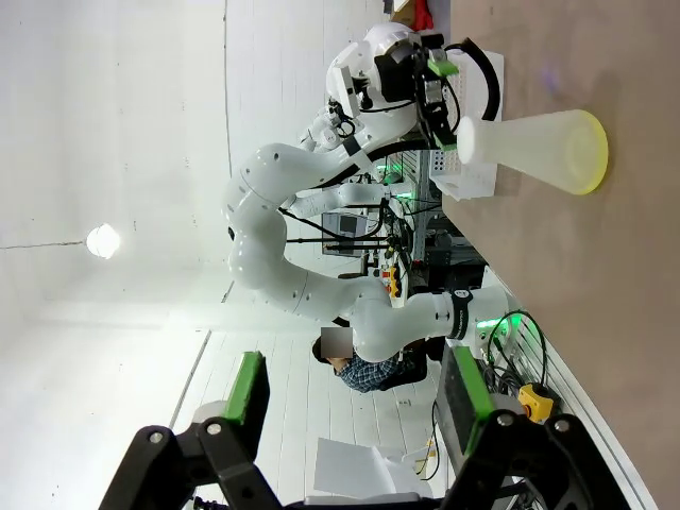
Pick the farther one: the spot at (563, 191) or the spot at (173, 299). The spot at (173, 299)
What's the range from the camera to the spot at (103, 66)? Approximately 3.71 meters
what is distance of the spot at (171, 112) to the camera Approximately 4.12 meters
How far does the camera sit from the spot at (367, 370)? Approximately 2.49 meters
What's the camera's distance to the spot at (177, 163)? Approximately 4.41 meters
